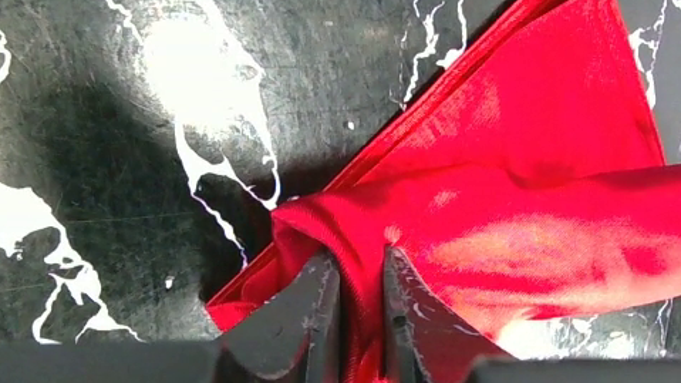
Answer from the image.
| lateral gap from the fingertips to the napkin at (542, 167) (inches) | right by 2.4 |
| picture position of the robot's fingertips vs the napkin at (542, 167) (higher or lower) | lower |
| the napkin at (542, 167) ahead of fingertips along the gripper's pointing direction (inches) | 1.9 |
